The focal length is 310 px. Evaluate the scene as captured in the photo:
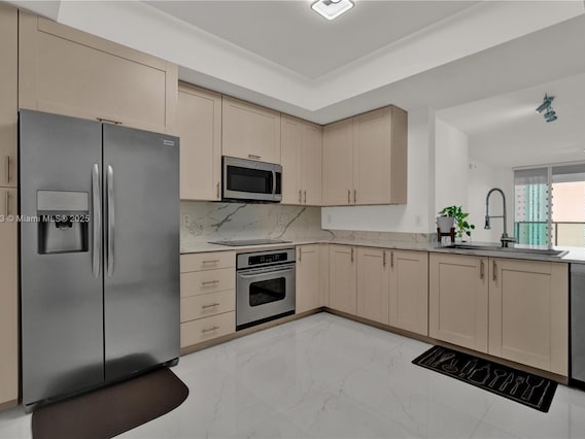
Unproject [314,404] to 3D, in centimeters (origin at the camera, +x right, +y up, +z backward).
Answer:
(13, -113, -191)

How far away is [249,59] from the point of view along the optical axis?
2849 millimetres

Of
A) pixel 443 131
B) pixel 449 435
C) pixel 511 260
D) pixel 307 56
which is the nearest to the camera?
pixel 449 435

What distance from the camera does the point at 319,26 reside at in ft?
7.86

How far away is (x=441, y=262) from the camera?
278cm

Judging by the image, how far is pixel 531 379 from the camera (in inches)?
88.4

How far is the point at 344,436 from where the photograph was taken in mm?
1634

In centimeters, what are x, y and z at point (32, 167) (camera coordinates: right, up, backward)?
(-147, 29, -174)

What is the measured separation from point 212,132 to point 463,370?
2876mm

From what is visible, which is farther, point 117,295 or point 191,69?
point 191,69

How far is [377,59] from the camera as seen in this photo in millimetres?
2806

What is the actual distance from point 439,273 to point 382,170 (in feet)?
3.96

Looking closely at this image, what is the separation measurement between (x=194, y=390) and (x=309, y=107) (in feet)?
9.36

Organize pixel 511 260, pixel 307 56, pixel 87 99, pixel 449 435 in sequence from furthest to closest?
pixel 307 56 → pixel 511 260 → pixel 87 99 → pixel 449 435

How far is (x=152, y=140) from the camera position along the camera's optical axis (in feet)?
7.20

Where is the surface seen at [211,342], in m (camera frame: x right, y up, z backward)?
(-0.72, -1.09, -2.76)

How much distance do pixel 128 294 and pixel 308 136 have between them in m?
2.68

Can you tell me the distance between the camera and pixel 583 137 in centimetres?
495

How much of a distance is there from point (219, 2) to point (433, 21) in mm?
1544

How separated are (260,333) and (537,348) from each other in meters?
2.23

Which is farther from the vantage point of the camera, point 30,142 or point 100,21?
point 100,21

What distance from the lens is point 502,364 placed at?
8.10 ft

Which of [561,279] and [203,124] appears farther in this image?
[203,124]
